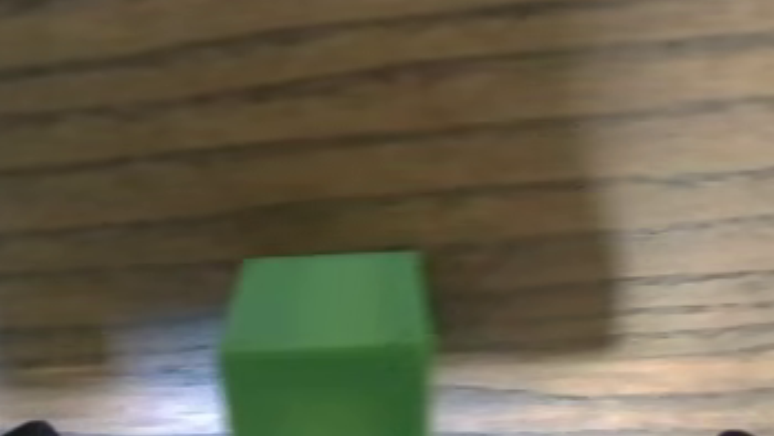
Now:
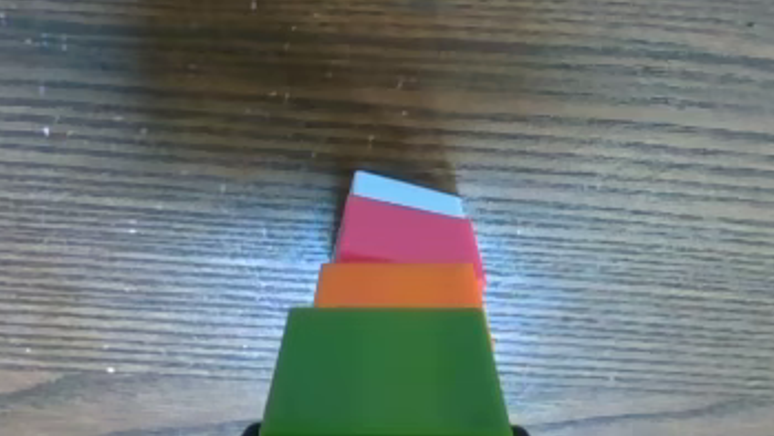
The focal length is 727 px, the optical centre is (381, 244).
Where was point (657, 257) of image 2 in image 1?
out of view
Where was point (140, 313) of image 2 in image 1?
out of view
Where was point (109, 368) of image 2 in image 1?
out of view
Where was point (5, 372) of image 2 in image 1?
out of view
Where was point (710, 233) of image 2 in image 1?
out of view
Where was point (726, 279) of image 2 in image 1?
out of view
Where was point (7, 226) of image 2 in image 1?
out of view
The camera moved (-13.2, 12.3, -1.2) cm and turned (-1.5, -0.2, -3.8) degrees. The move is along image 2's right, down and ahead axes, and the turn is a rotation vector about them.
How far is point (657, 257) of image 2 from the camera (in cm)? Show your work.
Match in image 1: out of view, so can't triangulate
Depth by eye ~ 17.9 cm
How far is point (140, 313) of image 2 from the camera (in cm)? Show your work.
Match in image 1: out of view, so can't triangulate
Depth by eye ~ 18.4 cm
